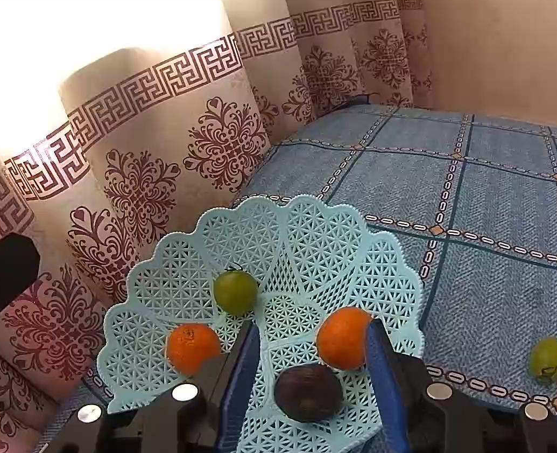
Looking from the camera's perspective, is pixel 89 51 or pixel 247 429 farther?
pixel 89 51

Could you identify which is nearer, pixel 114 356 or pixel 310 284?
pixel 114 356

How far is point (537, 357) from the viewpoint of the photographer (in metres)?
0.15

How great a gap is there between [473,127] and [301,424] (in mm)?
439

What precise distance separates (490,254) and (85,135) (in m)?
0.43

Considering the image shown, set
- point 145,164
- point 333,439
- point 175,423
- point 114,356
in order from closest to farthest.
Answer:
point 175,423, point 333,439, point 114,356, point 145,164

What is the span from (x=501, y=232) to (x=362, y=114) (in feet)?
1.06

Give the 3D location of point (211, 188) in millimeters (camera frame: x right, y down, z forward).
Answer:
(-95, -55, 465)

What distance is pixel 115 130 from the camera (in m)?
0.36

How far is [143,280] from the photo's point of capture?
257mm

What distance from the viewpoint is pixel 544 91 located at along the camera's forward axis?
723mm

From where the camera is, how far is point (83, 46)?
0.30 meters

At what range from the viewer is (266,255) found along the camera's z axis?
0.28 meters

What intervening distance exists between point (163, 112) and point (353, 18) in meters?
0.50

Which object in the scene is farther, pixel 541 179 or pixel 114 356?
pixel 541 179

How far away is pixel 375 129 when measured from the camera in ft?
1.47

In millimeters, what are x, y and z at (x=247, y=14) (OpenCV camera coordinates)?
(-54, -315, 421)

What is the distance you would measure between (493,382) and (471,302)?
65 millimetres

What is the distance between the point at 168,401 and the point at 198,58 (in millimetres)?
384

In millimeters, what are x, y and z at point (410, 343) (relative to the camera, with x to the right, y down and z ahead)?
(67, 60, 153)

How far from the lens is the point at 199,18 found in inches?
13.43

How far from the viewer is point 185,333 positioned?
0.723 feet

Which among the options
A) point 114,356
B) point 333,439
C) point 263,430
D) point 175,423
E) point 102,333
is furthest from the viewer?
point 102,333
